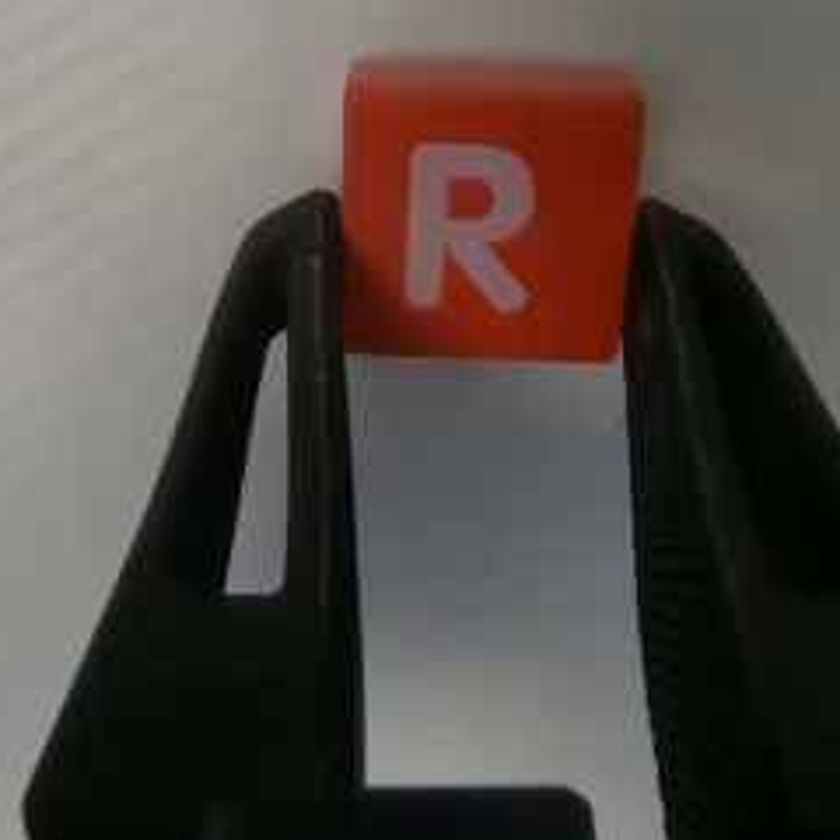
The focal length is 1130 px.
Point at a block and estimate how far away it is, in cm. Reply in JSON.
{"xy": [495, 145], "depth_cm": 11.1}
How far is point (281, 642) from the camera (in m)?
0.077
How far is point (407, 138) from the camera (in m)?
0.112
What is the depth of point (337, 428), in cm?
9.6
